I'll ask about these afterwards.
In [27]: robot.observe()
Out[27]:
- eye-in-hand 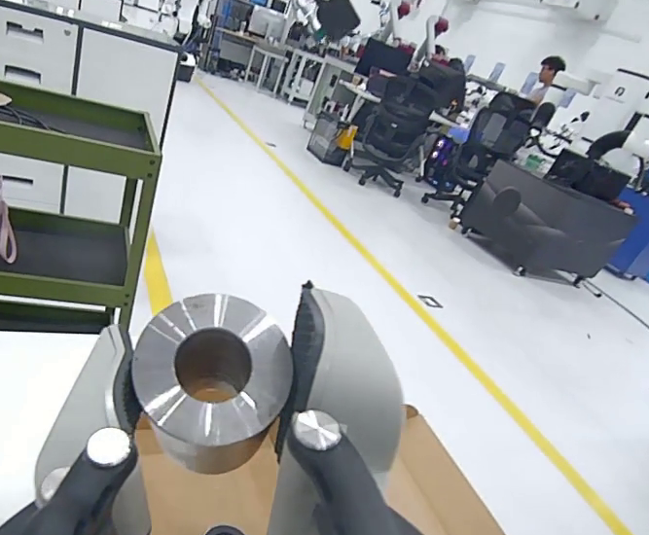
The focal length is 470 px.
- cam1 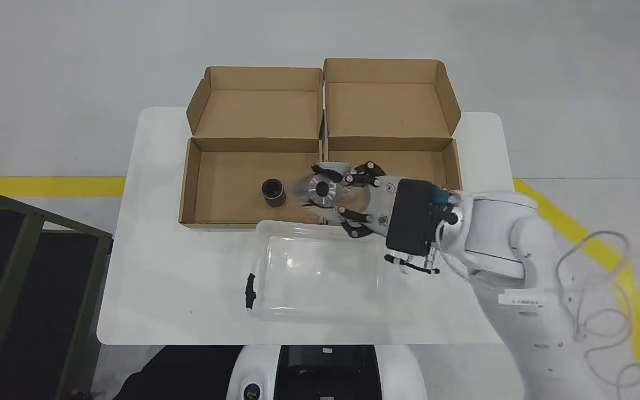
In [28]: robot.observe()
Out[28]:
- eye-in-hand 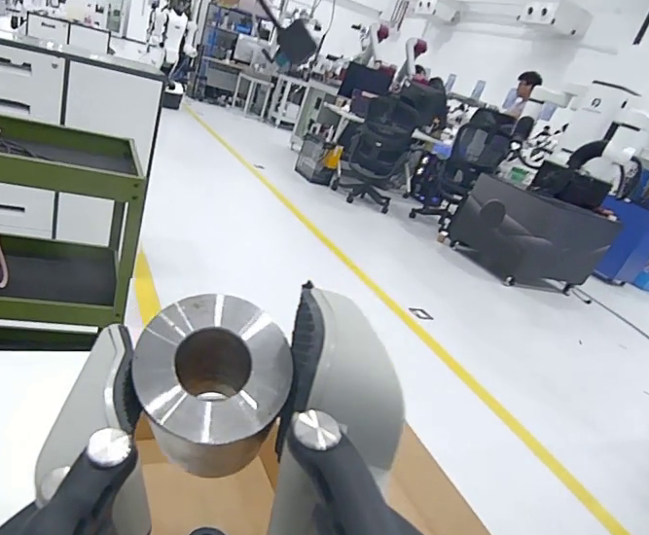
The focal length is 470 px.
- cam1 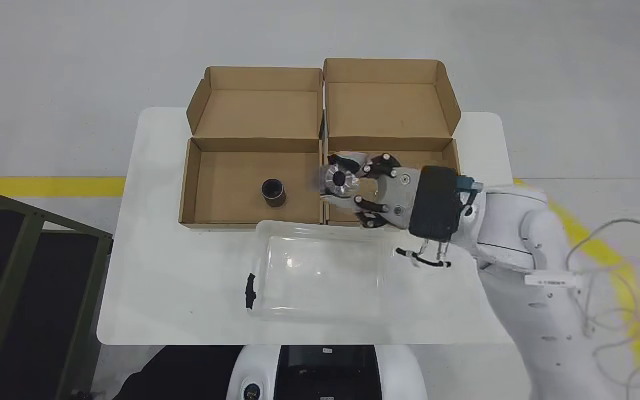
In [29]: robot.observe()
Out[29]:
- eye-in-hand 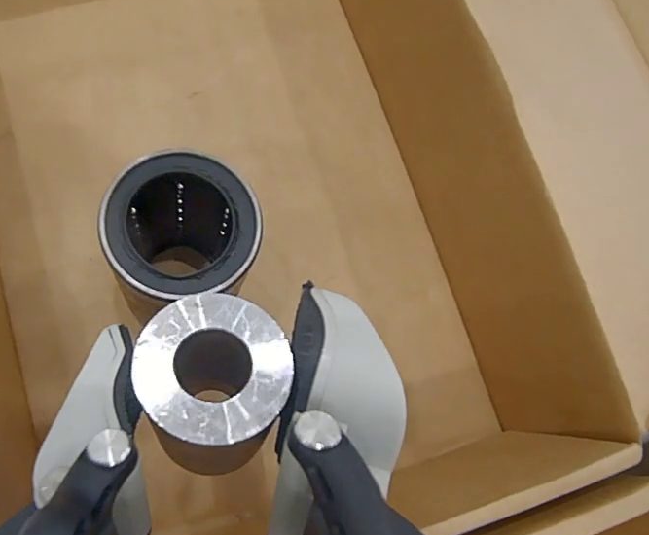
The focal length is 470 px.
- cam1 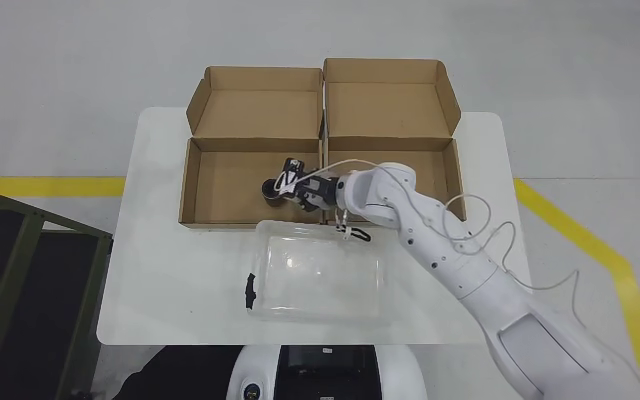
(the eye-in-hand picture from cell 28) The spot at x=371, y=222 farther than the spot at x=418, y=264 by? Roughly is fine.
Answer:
0.6 m
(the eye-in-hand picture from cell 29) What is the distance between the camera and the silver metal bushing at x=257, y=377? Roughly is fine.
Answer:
0.1 m
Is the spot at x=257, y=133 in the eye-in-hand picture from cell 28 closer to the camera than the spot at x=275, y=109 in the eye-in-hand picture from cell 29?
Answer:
no
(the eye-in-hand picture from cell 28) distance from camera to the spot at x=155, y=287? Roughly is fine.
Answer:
2.0 m
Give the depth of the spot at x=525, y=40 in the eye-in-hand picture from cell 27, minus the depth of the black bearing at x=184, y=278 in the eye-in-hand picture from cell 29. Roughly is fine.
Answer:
6.2 m
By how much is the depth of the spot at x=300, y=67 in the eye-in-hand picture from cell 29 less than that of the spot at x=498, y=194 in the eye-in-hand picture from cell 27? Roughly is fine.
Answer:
3.5 m
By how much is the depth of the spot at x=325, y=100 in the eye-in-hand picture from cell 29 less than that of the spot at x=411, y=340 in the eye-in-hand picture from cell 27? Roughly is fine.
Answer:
1.9 m
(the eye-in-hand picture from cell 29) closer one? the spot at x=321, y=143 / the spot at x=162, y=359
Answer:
the spot at x=162, y=359
